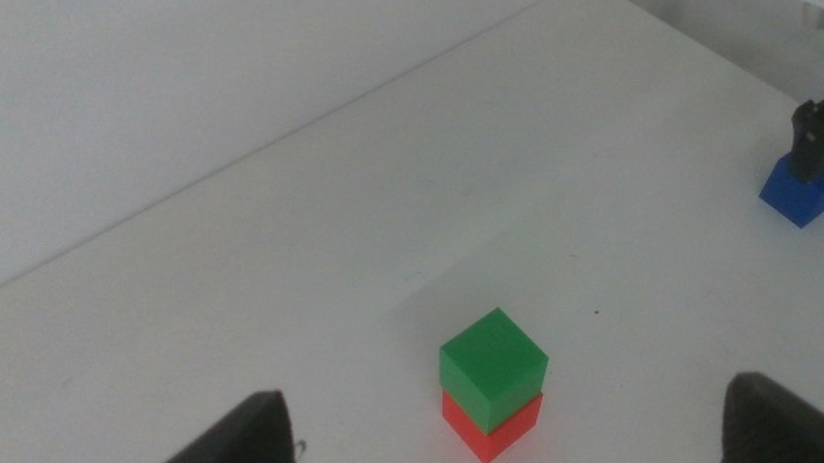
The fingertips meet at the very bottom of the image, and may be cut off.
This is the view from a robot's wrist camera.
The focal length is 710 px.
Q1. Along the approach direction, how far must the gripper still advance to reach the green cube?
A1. That'd be 27.9 centimetres.

